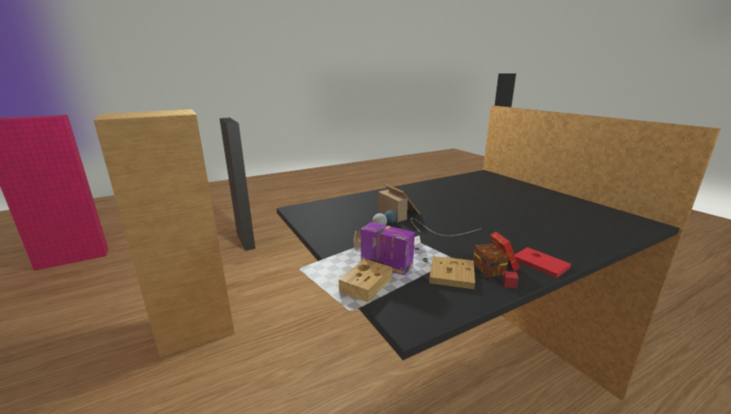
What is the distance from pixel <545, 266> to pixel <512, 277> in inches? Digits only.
6.5
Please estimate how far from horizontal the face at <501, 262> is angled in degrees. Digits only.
90
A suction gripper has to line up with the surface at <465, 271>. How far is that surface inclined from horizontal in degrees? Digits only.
2
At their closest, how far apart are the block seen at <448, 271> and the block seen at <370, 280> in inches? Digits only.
4.3
